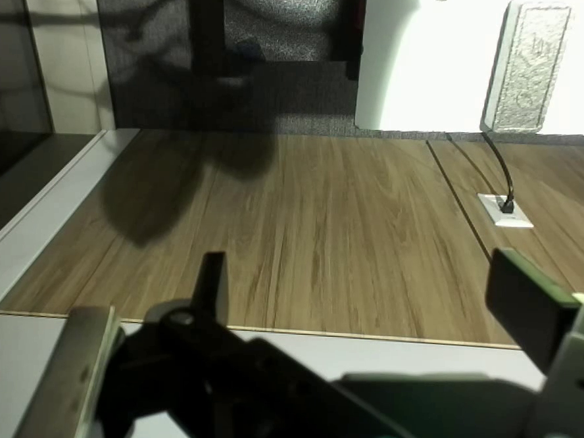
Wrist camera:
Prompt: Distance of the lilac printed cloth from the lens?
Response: not in this picture

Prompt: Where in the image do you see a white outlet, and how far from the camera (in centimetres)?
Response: column 518, row 219, 74.4 centimetres

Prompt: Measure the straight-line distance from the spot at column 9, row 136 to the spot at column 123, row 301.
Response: 72.8 centimetres

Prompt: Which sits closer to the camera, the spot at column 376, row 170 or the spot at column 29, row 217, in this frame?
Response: the spot at column 29, row 217

